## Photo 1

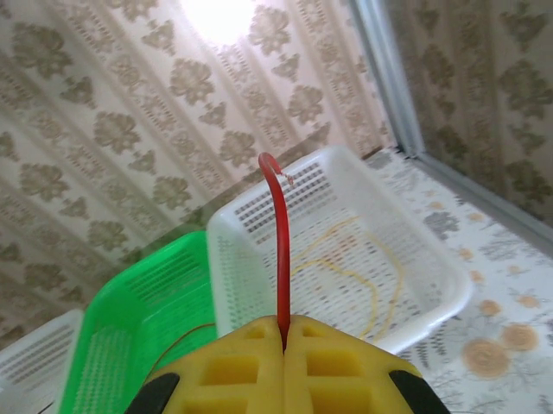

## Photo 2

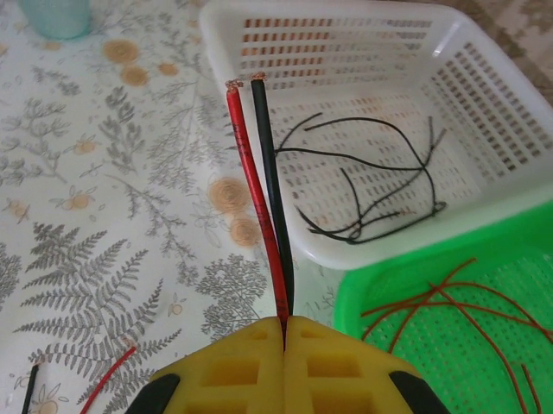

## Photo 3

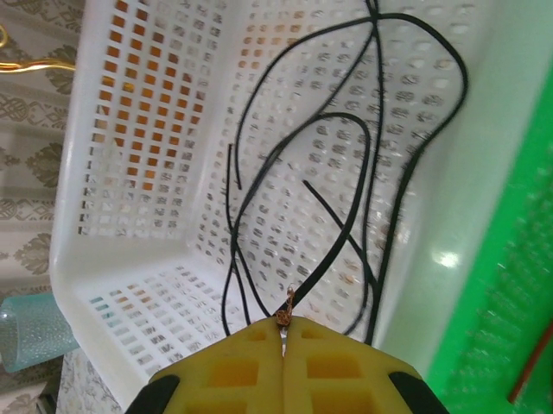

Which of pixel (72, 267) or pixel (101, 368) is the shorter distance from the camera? Pixel (101, 368)
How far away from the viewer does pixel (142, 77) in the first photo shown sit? 0.491 meters
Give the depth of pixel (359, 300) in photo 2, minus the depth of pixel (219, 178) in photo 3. -0.077 meters
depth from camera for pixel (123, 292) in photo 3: 0.256 meters
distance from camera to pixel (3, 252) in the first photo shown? 0.562 meters
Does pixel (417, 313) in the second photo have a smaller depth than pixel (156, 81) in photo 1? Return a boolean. True
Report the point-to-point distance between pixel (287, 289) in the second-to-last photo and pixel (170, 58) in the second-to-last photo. 0.383 meters
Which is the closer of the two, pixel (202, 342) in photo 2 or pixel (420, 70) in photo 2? Pixel (202, 342) in photo 2
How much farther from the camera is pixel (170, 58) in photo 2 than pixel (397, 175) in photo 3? 0.200 meters
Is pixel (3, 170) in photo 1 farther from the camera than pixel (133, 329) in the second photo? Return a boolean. True
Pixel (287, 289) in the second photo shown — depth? 0.090 meters
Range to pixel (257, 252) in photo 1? 0.600 meters
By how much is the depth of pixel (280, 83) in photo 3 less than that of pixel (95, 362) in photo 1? 0.264 meters
